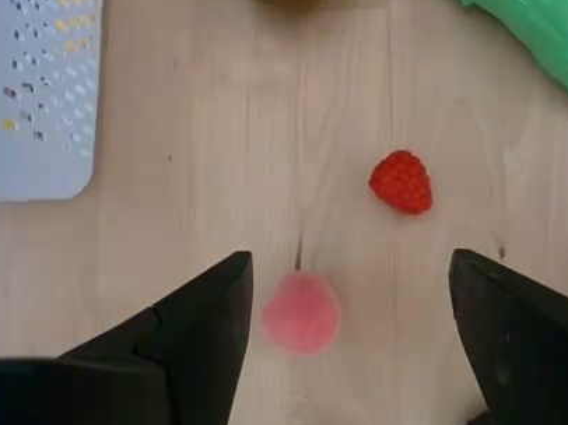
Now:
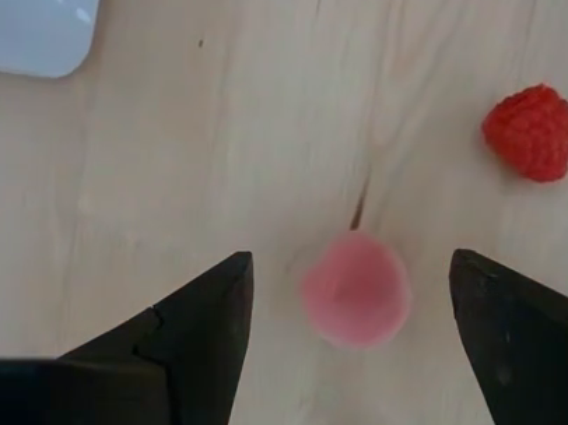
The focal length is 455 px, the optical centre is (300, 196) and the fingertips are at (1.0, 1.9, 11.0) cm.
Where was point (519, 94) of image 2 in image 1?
[386, 158]
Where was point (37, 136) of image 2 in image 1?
[60, 244]
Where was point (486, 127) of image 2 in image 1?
[371, 184]
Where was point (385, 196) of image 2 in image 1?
[315, 243]
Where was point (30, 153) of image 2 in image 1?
[56, 257]
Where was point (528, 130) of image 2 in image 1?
[392, 182]
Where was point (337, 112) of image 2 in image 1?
[272, 190]
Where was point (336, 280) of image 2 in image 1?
[287, 308]
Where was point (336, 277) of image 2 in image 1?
[287, 306]
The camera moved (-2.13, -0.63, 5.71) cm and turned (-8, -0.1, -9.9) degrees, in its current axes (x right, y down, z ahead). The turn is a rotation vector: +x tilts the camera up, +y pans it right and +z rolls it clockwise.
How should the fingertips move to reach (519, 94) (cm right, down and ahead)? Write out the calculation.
Match in image 1: (386, 158)
Lens distortion: small
Corrected for the turn = (386, 158) rotated by (8, 0.1, 9.9) degrees = (399, 109)
Parallax in x = 399 - 519 = -120 px
Pixels from centre = 399 - 300 = 99 px
Depth = (focal length * move right - pixels from centre * move ahead) / parallax = (455 * (-2.13) - 99 * 5.71) / (-120) = (-969.15 - 565.29) / (-120) = -1534.44 / (-120) = 12.8 cm
Right of the camera = (x - centre x) * depth / focal length = (519 - 300) * 12.8 / 455 = 6.2 cm
Down from the camera = (y - centre y) * depth / focal length = (94 - 196) * 12.8 / 455 = -2.9 cm
Offset = (right, down, depth) - fingertips = (6.2, -2.9, 12.8) - (1.0, 1.9, 11.0) = (5.2, -4.8, 1.8) cm
Is that point where the fingertips would close? no
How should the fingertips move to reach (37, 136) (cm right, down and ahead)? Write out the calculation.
Match in image 1: (60, 244)
Lens distortion: small
Corrected for the turn = (60, 244) rotated by (8, 0.1, 9.9) degrees = (61, 139)
Parallax in x = 61 - 37 = 24 px
Pixels from centre = 61 - 300 = -239 px
Depth = (focal length * move right - pixels from centre * move ahead) / parallax = (455 * (-2.13) - (-239) * 5.71) / 24 = (-969.15 - (-1364.69)) / 24 = 395.54 / 24 = 16.5 cm
Right of the camera ~ -9.7 cm
Down from the camera ~ -2.2 cm
Offset = (right, down, depth) - fingertips = (-9.7, -2.2, 16.5) - (1.0, 1.9, 11.0) = (-10.7, -4.1, 5.5) cm
Is that point where the fingertips would close? no
